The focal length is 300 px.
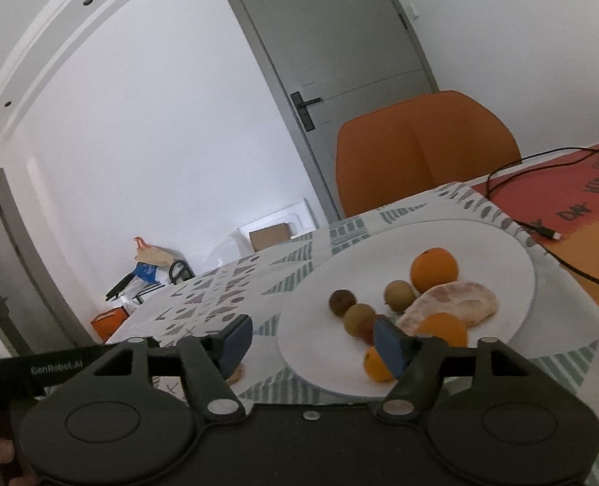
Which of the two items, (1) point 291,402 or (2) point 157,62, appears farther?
(2) point 157,62

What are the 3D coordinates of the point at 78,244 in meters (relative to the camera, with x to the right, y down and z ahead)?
(-1.914, 0.001, 2.064)

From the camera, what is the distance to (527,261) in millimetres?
165

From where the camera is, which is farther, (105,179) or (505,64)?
(105,179)

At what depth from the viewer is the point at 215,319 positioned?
0.359 meters

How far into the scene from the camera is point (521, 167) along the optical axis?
412 millimetres

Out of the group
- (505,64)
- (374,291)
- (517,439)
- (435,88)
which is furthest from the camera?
(435,88)

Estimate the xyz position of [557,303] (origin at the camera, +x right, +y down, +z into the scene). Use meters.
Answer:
(0.186, 0.043, 0.153)

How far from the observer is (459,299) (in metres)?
0.194

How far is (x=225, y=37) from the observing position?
4.657ft

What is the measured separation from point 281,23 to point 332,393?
1803 millimetres

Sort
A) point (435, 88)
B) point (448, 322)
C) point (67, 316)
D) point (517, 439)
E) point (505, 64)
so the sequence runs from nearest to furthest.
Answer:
point (517, 439) < point (448, 322) < point (505, 64) < point (435, 88) < point (67, 316)

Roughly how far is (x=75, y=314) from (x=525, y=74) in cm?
341.3

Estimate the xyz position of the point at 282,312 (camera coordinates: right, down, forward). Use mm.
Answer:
(-15, 60, 253)

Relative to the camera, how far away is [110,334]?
2.194 metres

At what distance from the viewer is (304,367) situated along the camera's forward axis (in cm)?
18.9

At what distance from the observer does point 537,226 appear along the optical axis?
255 mm

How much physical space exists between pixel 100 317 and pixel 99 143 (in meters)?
1.509

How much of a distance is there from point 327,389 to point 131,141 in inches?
82.21

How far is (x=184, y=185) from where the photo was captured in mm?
1802

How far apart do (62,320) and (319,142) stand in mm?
2788

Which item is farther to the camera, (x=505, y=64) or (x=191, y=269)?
(x=191, y=269)

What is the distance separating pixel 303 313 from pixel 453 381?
14.5cm
